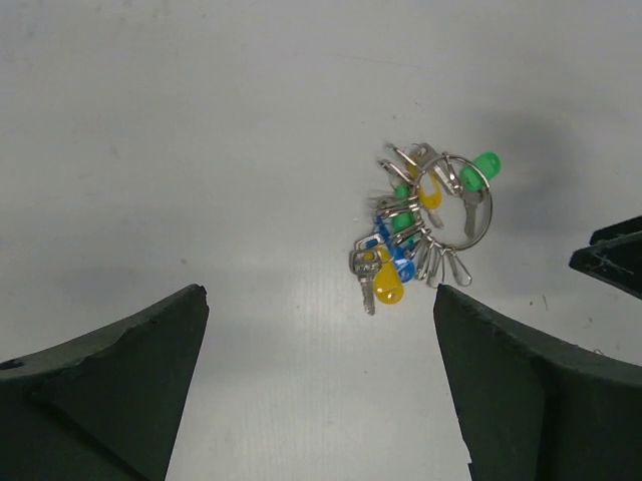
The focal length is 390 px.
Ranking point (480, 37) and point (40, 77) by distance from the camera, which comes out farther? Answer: Looks like point (480, 37).
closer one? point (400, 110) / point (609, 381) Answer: point (609, 381)
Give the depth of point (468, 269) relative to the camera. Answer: Somewhere near 0.345 metres.
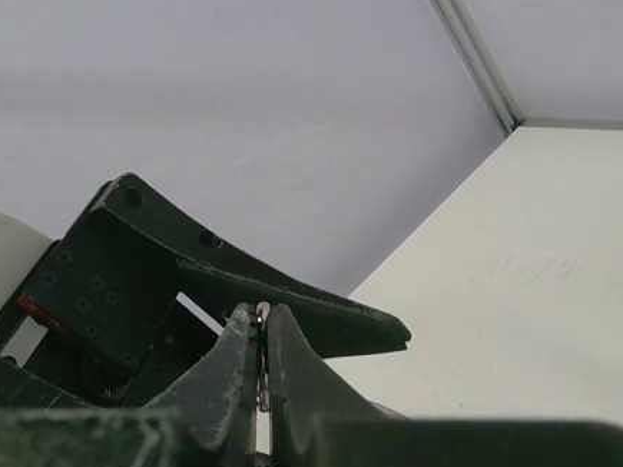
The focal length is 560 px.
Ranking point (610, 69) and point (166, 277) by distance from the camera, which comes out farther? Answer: Looks like point (610, 69).
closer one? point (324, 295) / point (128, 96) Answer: point (324, 295)
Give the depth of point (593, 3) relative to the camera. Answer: Somewhere near 0.700 metres.
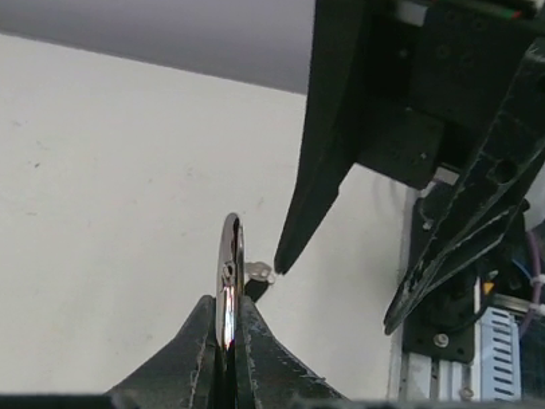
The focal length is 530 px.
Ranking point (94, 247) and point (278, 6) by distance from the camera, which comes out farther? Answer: Looks like point (278, 6).
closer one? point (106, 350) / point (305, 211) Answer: point (305, 211)
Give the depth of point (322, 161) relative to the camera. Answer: Somewhere near 0.235 metres.
